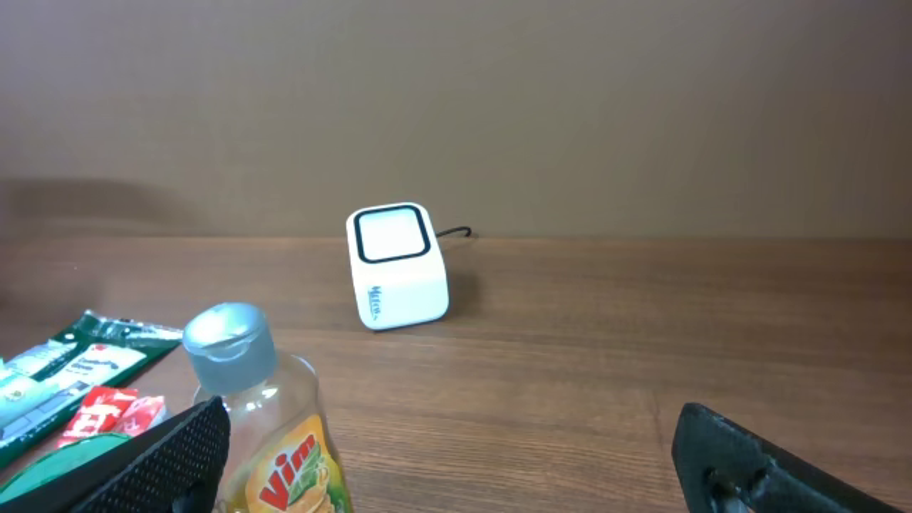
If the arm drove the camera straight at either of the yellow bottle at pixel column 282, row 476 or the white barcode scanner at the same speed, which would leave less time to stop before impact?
the yellow bottle
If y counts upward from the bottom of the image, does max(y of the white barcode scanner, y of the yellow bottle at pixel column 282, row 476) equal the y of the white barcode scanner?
yes
